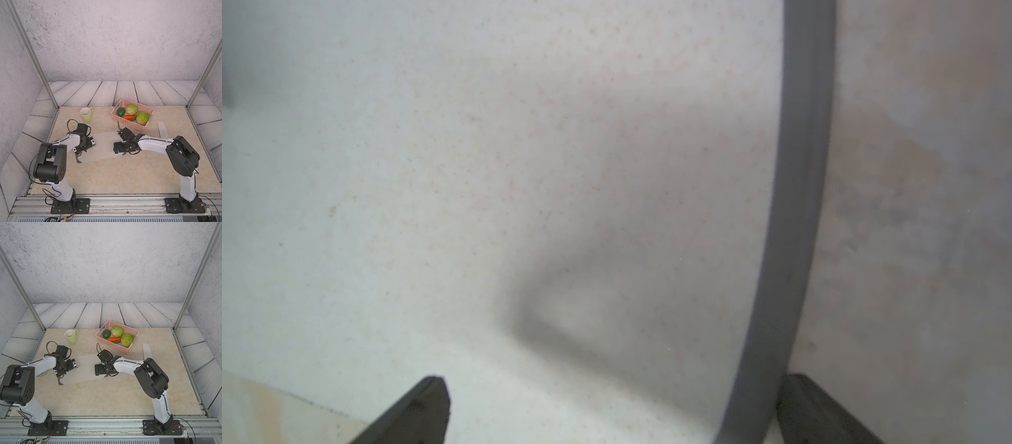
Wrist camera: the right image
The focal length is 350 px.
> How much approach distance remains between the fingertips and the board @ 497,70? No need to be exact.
Approx. 0.04 meters.
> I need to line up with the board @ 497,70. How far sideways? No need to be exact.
0.04 meters to the left.
